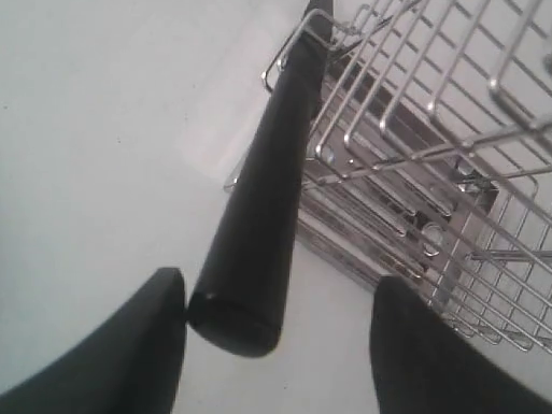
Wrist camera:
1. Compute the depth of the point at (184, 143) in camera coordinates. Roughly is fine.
Approx. 25 cm.
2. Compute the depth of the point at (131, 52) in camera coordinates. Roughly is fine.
Approx. 24 cm.
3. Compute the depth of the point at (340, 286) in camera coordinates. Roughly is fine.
Approx. 28 cm.
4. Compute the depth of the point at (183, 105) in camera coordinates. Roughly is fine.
Approx. 25 cm.
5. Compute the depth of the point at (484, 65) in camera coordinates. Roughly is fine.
Approx. 34 cm.
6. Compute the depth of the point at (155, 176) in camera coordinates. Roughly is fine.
Approx. 24 cm.
